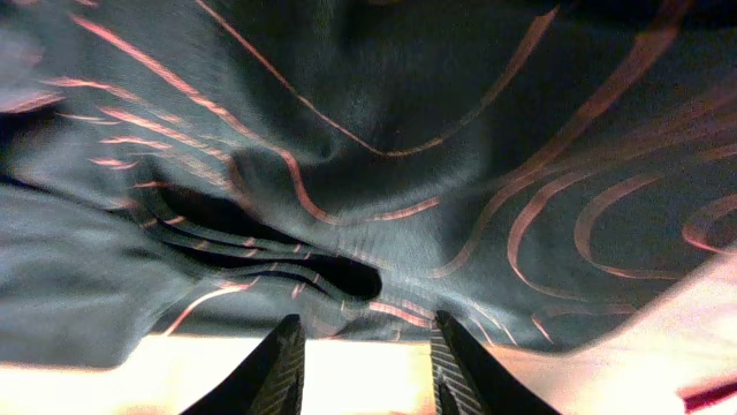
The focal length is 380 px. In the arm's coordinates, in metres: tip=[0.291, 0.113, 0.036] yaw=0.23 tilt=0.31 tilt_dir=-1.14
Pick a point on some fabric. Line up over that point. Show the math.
Fabric: pixel (359, 165)
Spot straight below the gripper: (356, 213)
Gap right in the picture ≈ 0.000 m
Gap up in the picture ≈ 0.019 m
Picture right, in the arm's axes = (cos(yaw), sin(yaw)) = (cos(0.23), sin(0.23)) = (0.974, 0.228)
Picture up, in the arm's axes = (-sin(yaw), cos(yaw)) = (-0.228, 0.974)
Move = gap right × picture right + gap up × picture up = 0.000 × (0.974, 0.228) + 0.019 × (-0.228, 0.974) = (-0.004, 0.019) m
Goal = tip + move = (0.291, 0.113) + (-0.004, 0.019) = (0.287, 0.132) m
Length of the move = √((-0.004)² + 0.019²) = 0.019 m
Lined up before moving (within 0.02 m)? 0.019 < 0.02, so yes
